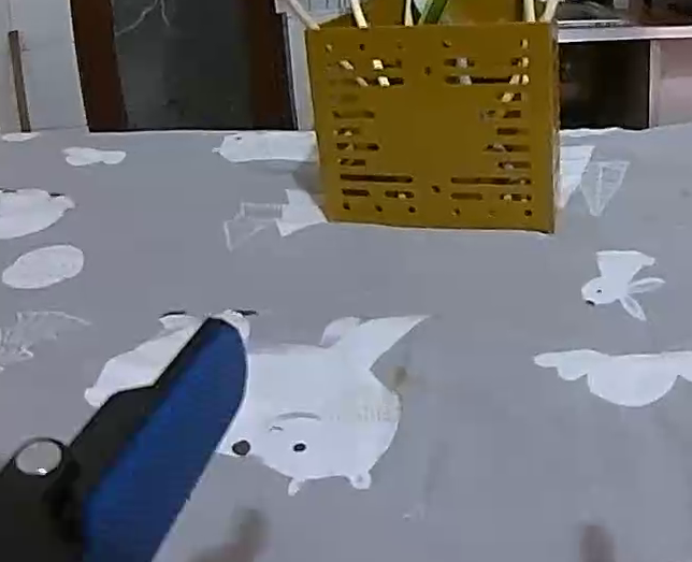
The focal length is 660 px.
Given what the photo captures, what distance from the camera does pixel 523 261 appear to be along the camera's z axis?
35.8cm

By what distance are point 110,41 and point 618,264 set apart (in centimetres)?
175.2

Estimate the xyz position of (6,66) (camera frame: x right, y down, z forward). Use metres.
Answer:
(-1.055, -0.555, 1.738)

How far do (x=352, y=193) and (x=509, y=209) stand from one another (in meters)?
0.10

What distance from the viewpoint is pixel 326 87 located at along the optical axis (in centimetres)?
39.8

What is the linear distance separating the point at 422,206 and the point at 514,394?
178 mm

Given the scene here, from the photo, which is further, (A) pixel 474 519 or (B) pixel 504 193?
(B) pixel 504 193

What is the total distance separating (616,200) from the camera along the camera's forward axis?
40.5cm

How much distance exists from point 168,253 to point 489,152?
21.3 cm

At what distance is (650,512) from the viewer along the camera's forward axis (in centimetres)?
19.5

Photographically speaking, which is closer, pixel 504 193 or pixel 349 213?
pixel 504 193

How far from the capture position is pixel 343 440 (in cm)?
25.7

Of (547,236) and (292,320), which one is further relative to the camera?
(547,236)

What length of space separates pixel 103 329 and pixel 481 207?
0.24 m

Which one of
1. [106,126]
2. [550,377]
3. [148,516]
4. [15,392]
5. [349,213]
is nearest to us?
[148,516]

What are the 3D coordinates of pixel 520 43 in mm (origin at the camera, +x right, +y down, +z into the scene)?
(96, -132, 343)

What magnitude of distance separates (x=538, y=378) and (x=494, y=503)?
0.07 m

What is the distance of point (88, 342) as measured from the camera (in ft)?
1.10

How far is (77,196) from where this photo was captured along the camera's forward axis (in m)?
0.52

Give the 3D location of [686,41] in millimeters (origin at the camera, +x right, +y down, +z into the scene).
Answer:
(616, -427, 1034)

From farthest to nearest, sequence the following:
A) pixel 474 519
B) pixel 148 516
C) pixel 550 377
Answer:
pixel 550 377 > pixel 474 519 > pixel 148 516

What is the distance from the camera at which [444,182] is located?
401 mm

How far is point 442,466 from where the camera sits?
236 millimetres
